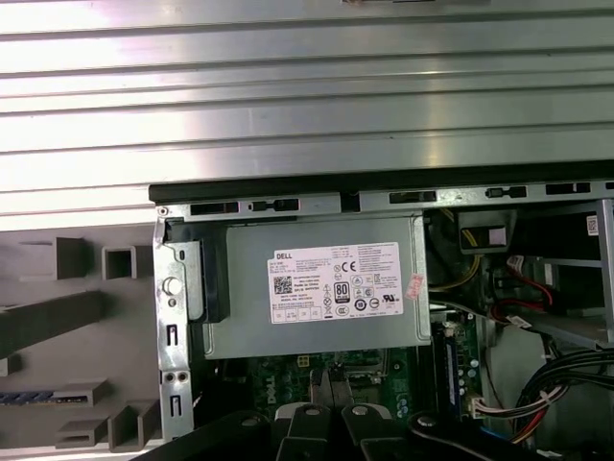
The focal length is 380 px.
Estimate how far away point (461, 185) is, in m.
0.216
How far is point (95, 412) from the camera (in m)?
0.363
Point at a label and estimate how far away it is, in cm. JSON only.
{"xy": [320, 283], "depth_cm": 22.1}
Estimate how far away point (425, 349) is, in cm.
36.0
